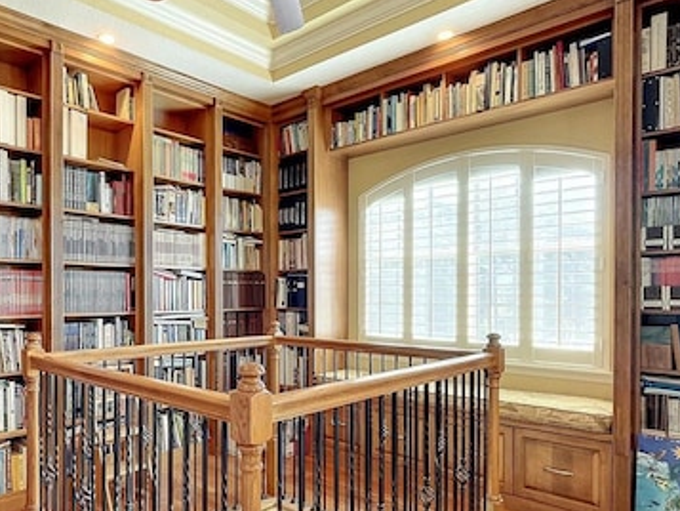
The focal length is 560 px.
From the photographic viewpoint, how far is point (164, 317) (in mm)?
3966

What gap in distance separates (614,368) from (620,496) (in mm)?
645

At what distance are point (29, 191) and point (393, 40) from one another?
2.44m

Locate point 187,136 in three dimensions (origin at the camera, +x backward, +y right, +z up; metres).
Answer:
(-4.31, -1.21, 0.92)

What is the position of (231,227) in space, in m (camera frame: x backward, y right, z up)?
(-4.48, -0.90, 0.21)

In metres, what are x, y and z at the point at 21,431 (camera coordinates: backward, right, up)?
(-2.98, -1.89, -1.04)

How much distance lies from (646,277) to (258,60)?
283 centimetres

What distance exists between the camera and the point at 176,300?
13.1ft

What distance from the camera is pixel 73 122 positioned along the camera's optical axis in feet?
11.1

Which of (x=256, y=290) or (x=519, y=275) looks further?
(x=256, y=290)

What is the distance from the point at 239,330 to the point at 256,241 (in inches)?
30.5

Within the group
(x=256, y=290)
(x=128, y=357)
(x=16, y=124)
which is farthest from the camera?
(x=256, y=290)

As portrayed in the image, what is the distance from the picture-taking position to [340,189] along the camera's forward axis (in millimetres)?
4726

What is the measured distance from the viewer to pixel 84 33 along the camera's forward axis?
10.9ft

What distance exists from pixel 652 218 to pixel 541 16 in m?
1.28

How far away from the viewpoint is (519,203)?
3.93 m

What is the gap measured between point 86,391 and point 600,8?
321 centimetres

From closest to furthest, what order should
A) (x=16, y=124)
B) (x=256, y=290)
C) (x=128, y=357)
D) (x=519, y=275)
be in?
(x=128, y=357), (x=16, y=124), (x=519, y=275), (x=256, y=290)

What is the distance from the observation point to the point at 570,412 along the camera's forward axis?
126 inches

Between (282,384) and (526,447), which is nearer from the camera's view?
(526,447)

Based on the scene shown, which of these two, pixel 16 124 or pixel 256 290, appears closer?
pixel 16 124

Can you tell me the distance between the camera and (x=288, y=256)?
15.4 feet

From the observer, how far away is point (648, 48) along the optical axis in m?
3.21
